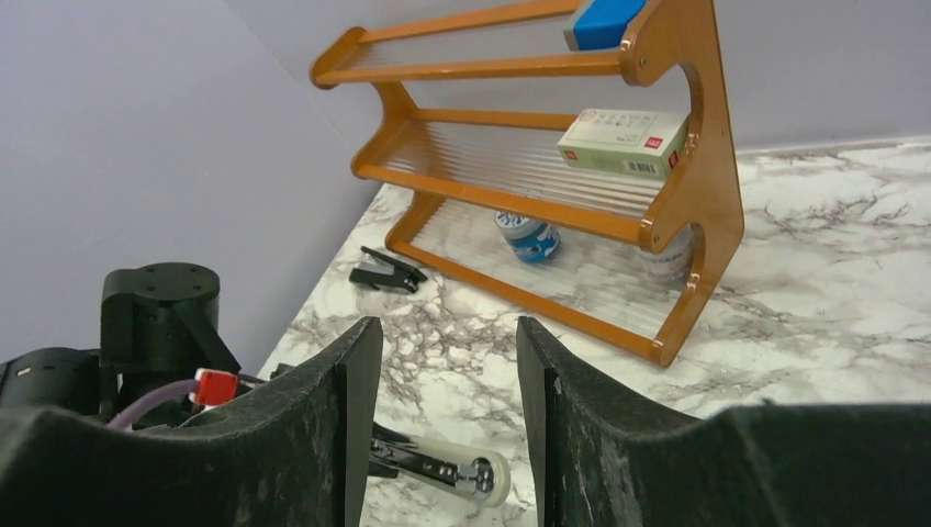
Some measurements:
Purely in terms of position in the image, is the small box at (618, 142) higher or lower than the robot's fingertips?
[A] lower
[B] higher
B
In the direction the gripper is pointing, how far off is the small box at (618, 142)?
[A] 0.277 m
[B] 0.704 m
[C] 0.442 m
A
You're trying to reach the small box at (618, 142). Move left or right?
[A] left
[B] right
B
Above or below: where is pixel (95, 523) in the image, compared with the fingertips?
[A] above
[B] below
B
